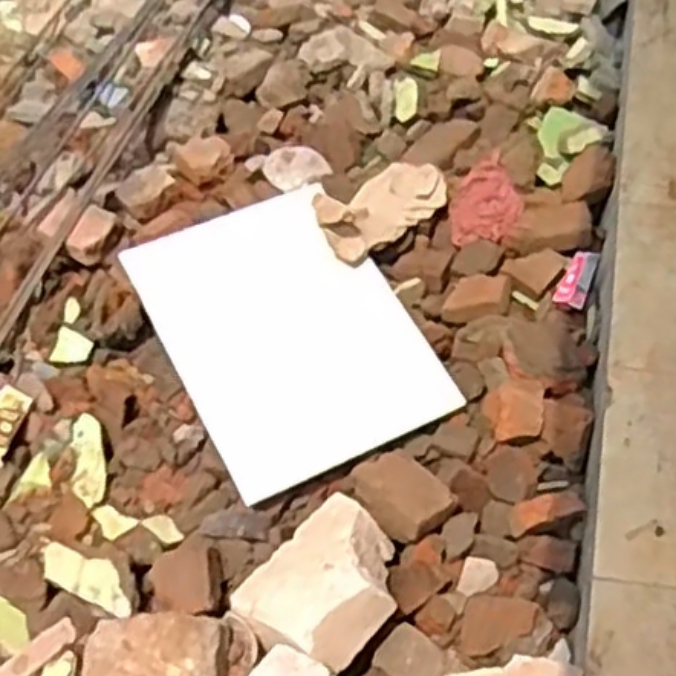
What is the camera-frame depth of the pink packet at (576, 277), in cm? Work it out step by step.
Opposite edges: (585, 251), (566, 308)
Physical size across the line of sight ≈ 11.6 cm
Apparent size = √((585 − 566)² + (308 − 251)²) = 60 px
Focal length ≈ 940 px
Depth = focal length × physical size / apparent size = 940 × 11.6 / 60 = 181.7 cm
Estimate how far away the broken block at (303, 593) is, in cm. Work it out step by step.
Opposite edges: (263, 648), (383, 531)
Physical size across the line of sight ≈ 25.6 cm
Apparent size = √((383 − 263)² + (648 − 531)²) = 168 px
Depth = focal length × physical size / apparent size = 940 × 25.6 / 168 = 143.2 cm
